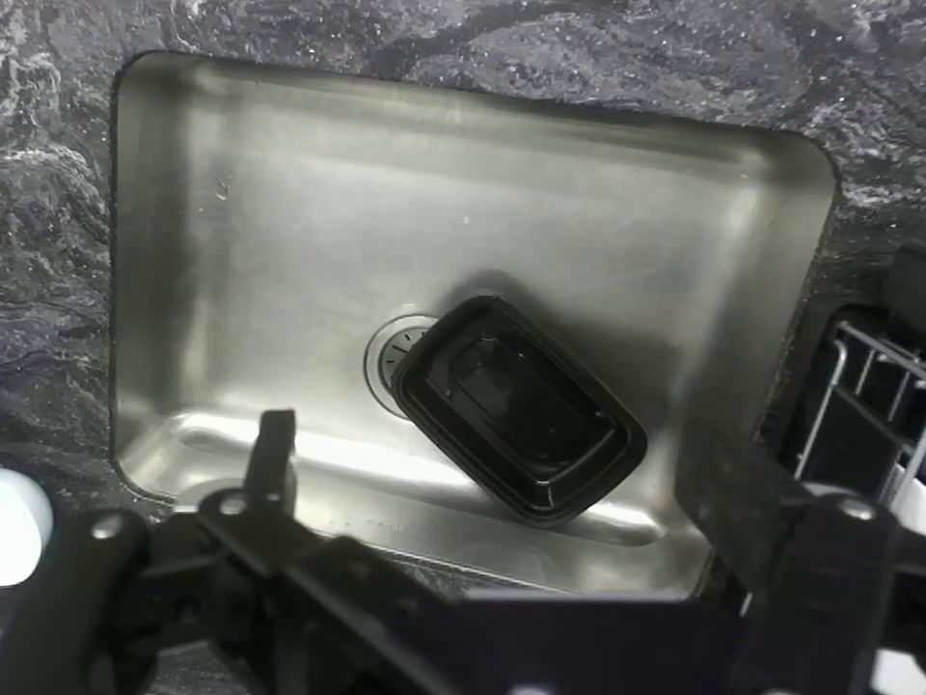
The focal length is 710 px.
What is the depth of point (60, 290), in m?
0.620
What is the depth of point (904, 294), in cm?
41.2
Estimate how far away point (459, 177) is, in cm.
64.7
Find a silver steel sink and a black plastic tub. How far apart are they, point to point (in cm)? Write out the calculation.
Silver steel sink: pixel (325, 242), depth ≈ 69.7 cm
Black plastic tub: pixel (521, 411), depth ≈ 70.3 cm
Offset in the image plane ≈ 25.6 cm
Depth offset = 70.3 - 69.7 = 0.6 cm
Total distance = sqrt(offset in the image plane^2 + depth offset^2) = sqrt(25.6^2 + 0.6^2) = 25.6 cm
